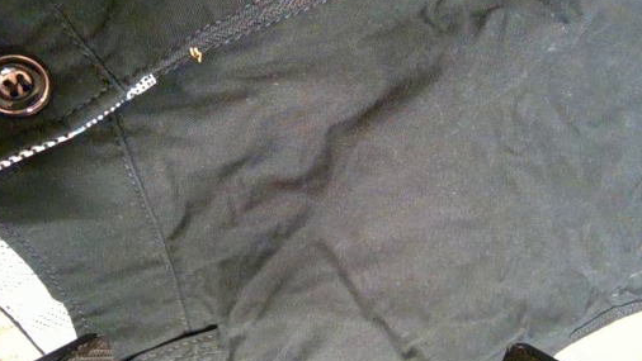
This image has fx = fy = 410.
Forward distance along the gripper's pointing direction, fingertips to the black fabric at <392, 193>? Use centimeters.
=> That'd be 9.7 centimeters.
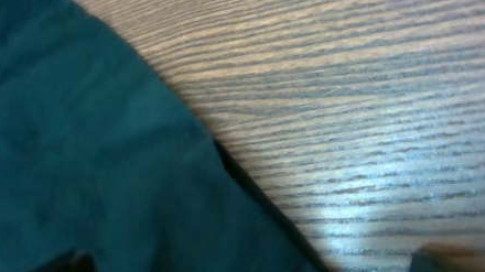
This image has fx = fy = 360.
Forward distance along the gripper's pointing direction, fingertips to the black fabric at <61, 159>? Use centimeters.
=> That'd be 7.2 centimeters.
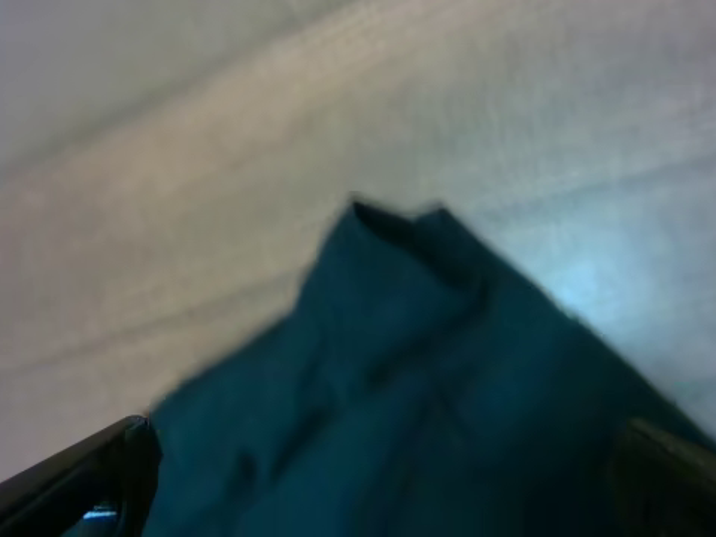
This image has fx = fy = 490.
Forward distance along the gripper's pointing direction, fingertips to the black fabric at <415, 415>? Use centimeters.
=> That'd be 10.5 centimeters.
